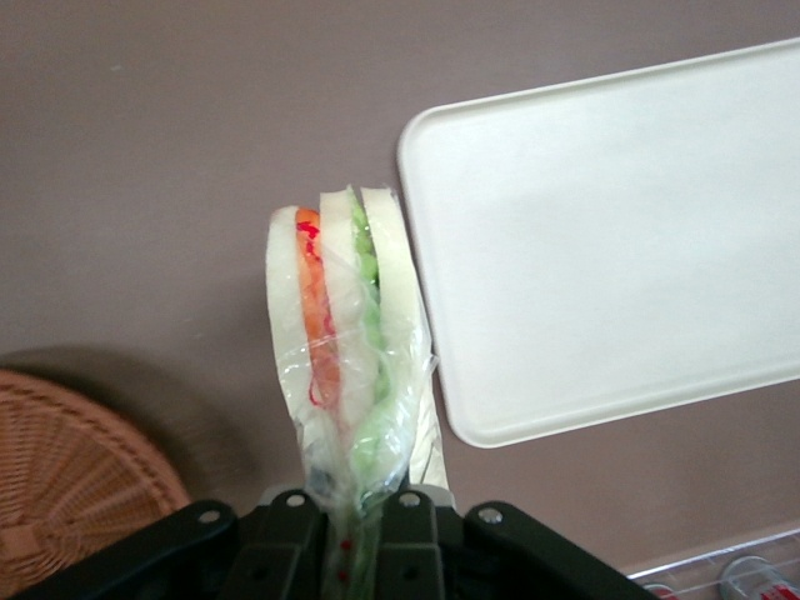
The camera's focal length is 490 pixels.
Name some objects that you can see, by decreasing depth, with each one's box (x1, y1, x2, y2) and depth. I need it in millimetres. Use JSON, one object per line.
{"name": "white rectangular tray", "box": [399, 40, 800, 448], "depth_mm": 381}
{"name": "brown wicker basket", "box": [0, 370, 189, 598], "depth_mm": 364}

